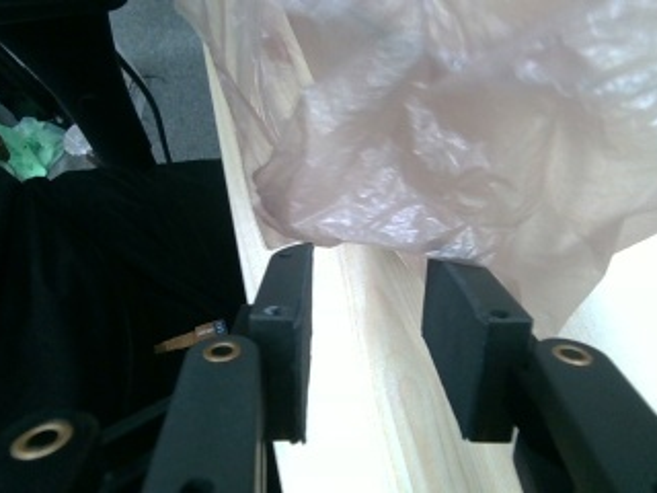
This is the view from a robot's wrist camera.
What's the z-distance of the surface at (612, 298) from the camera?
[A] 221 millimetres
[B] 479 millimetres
[A]
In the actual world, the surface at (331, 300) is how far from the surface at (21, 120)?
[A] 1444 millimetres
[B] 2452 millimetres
[A]
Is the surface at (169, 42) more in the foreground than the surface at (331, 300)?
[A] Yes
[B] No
[B]
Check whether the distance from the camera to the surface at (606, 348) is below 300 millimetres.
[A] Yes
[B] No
[A]
